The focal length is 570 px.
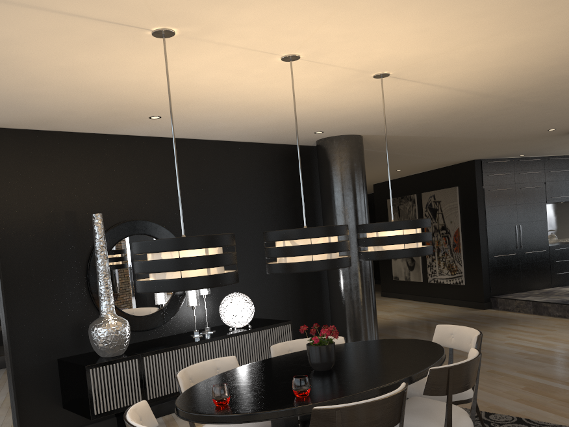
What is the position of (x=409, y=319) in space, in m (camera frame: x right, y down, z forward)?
(2.22, 1.88, 10.06)

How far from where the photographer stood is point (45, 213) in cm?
492

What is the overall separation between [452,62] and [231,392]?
269 cm

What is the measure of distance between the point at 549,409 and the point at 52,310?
4.31m

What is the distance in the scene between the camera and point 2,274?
4.62 m

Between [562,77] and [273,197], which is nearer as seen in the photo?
[562,77]

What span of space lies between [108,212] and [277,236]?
2465 mm

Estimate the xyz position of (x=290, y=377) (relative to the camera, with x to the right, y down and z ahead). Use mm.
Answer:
(39, 1009, 3463)

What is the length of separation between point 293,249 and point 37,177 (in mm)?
2701

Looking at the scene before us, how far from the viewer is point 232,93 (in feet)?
14.4

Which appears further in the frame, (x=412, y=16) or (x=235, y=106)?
(x=235, y=106)

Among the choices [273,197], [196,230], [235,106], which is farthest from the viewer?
[273,197]

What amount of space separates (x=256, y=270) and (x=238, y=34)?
3.60 meters

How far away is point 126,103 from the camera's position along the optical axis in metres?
4.37

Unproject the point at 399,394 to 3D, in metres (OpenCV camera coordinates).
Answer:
(0.59, 0.92, 2.85)

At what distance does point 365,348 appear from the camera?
4135 mm

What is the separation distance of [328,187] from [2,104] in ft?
11.9

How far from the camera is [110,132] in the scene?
537 centimetres

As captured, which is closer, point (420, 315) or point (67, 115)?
point (67, 115)

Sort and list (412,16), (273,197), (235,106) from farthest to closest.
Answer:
(273,197) → (235,106) → (412,16)

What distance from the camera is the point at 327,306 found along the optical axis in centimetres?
714

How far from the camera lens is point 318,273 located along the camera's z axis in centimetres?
709

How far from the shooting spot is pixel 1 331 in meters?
4.56
